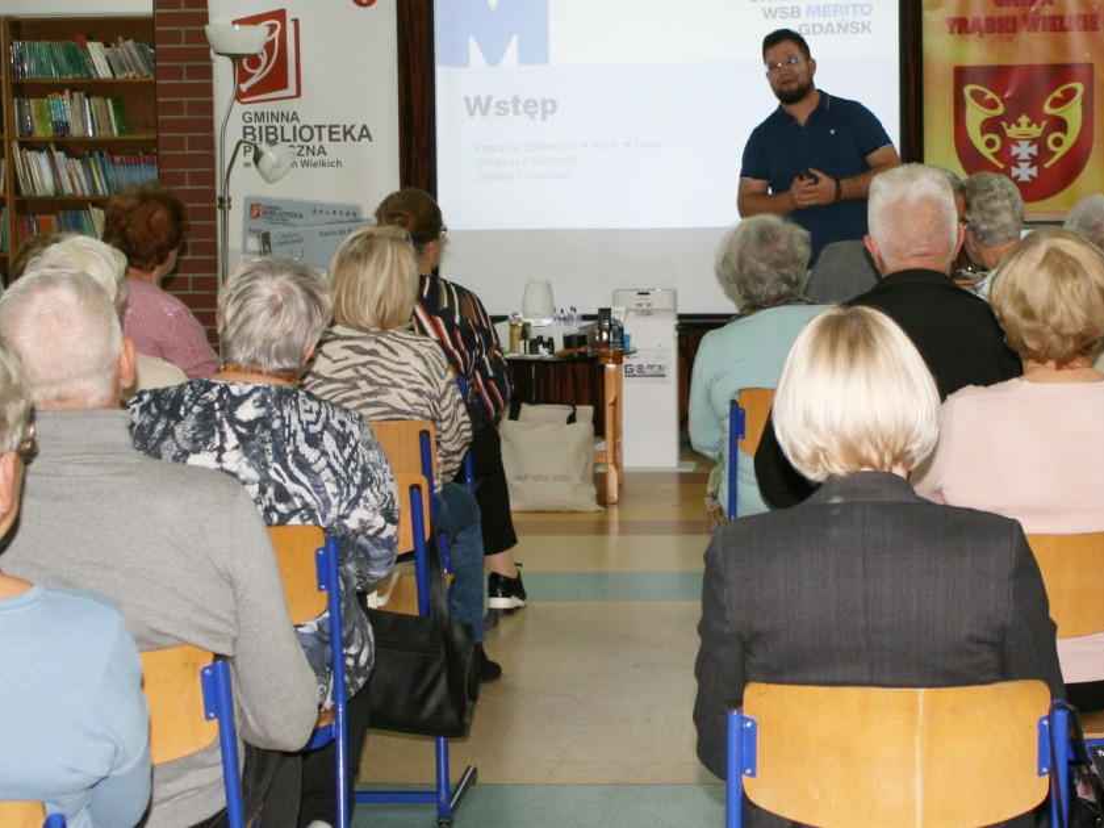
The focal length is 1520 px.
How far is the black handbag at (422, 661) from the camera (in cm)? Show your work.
Opposite edges: (432, 601), (432, 737)
Actual size ≈ 26.3 cm
Size in pixels = 737 - 601 = 136 px
Distance = focal length × actual size / size in pixels = 1520 × 26.3 / 136 = 293.9 cm
